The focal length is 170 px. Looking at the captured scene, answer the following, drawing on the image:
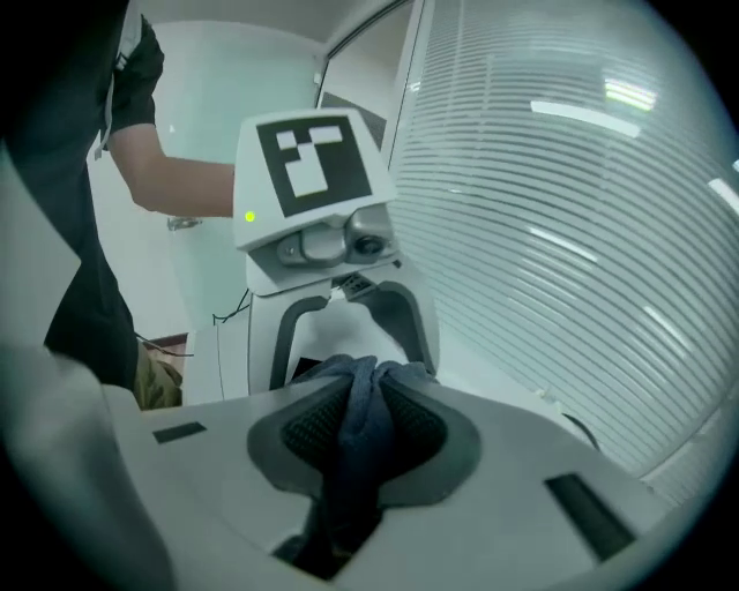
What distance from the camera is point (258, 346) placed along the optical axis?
0.108 m

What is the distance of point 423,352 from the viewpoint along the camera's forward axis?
147 mm

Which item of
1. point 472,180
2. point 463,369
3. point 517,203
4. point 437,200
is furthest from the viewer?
point 437,200

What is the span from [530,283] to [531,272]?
2.1 cm

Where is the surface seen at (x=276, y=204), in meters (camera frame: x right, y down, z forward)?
(-0.050, -0.048, 0.082)

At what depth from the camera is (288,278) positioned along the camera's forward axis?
110mm

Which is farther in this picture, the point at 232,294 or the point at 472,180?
the point at 232,294

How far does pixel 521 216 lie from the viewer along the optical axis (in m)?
0.272

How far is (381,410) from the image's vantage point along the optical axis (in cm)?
7.2

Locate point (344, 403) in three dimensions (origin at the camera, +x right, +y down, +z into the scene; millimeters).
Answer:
(-12, 53, 75)

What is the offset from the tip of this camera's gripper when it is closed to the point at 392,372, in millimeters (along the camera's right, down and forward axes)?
(20, -7, -12)

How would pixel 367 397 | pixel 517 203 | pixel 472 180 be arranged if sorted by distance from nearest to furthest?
1. pixel 367 397
2. pixel 517 203
3. pixel 472 180

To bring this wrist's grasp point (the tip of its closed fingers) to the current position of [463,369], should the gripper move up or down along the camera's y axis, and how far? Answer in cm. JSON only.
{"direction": "down", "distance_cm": 4.5}

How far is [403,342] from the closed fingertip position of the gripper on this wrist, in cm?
6.9

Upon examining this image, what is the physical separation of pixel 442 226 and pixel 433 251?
0.068 m

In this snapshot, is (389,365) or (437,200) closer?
(389,365)

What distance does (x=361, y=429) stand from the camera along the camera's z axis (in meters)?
0.063

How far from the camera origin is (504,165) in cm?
26.9

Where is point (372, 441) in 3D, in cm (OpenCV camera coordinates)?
(0.1, 6.4, 6.1)

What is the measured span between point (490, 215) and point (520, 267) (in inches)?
5.12

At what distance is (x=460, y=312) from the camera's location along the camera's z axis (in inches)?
16.16

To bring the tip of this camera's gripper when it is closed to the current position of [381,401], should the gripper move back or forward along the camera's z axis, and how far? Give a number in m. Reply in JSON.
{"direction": "back", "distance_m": 0.029}

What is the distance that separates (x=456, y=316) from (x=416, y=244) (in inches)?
9.11

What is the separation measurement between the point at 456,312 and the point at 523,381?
23.4cm

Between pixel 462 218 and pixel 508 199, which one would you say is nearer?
pixel 508 199

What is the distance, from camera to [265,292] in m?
0.107
